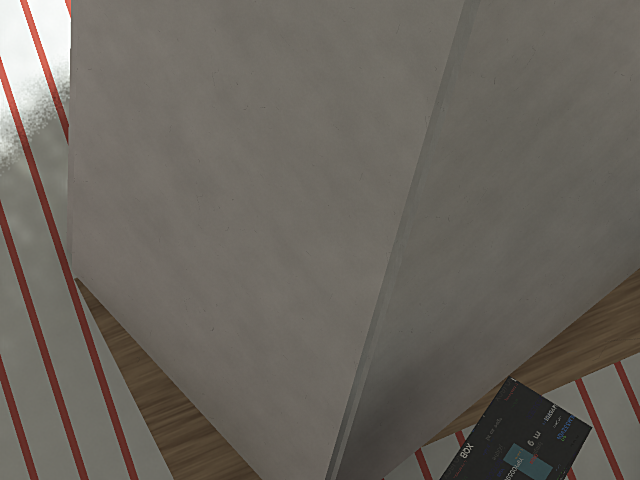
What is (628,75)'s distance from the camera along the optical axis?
47.32 inches

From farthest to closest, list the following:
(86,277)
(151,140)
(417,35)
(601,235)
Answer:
1. (86,277)
2. (601,235)
3. (151,140)
4. (417,35)

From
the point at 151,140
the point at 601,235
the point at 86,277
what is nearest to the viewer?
the point at 151,140

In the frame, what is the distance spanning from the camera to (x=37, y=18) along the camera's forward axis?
1.651m

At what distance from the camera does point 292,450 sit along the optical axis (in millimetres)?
1427

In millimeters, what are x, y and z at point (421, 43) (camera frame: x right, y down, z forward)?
(44, -85, 993)

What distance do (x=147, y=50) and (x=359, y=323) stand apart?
18.5 cm

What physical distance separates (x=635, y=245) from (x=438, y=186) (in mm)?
465

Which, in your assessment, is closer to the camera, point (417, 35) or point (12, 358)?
point (417, 35)

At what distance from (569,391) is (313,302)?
35.2 cm

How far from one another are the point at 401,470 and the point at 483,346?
12.9 centimetres

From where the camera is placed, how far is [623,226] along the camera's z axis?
1469 mm

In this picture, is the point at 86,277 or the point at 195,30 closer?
the point at 195,30

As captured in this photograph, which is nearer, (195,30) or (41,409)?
(195,30)

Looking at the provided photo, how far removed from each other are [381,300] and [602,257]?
33.3 cm

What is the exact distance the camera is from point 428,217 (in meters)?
1.131

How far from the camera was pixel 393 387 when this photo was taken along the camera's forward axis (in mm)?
1345

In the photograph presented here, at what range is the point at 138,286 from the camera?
1472 mm

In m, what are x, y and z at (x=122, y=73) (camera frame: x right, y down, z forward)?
(-0.110, -0.093, 1.280)

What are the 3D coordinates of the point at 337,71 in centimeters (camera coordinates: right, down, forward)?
(0.8, -7.8, 107.2)

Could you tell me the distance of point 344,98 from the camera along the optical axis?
1083 mm

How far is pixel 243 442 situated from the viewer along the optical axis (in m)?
1.492

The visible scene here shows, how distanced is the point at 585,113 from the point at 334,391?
0.231 m
